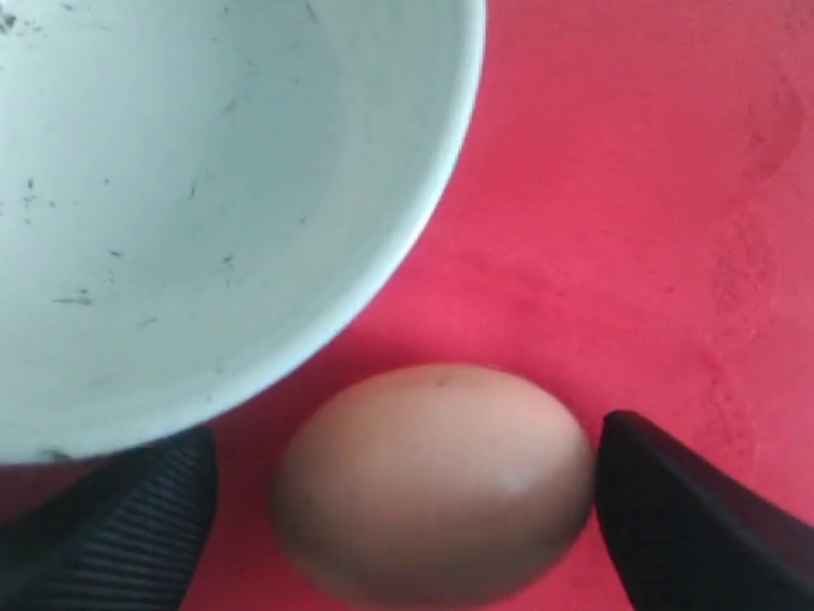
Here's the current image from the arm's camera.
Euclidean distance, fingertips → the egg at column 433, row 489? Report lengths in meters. Approx. 0.023 meters.
